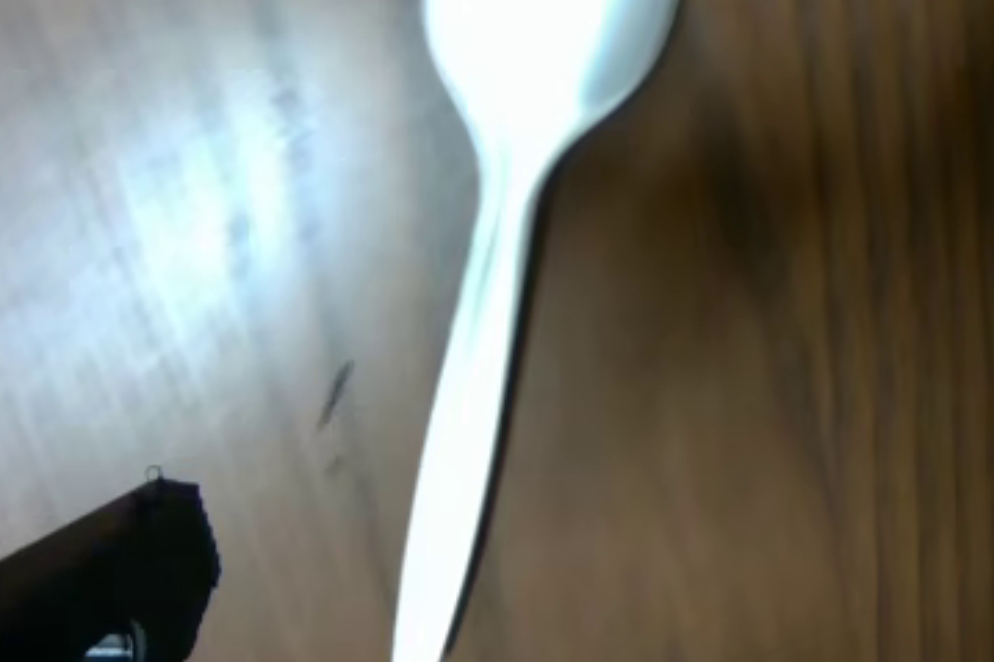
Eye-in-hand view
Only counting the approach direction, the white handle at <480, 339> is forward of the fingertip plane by 6 cm.
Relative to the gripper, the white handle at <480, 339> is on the left.
